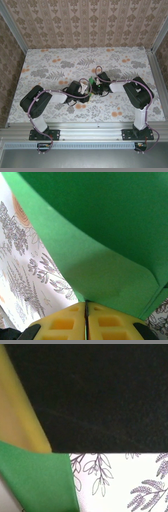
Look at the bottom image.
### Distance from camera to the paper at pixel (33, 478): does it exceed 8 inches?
no

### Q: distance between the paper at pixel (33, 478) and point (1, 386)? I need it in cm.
around 4.4 centimeters

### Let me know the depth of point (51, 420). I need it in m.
around 0.049 meters

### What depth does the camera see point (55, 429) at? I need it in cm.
around 5.0 centimeters

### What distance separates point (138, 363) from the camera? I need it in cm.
around 4.3 centimeters

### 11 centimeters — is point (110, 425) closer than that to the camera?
yes

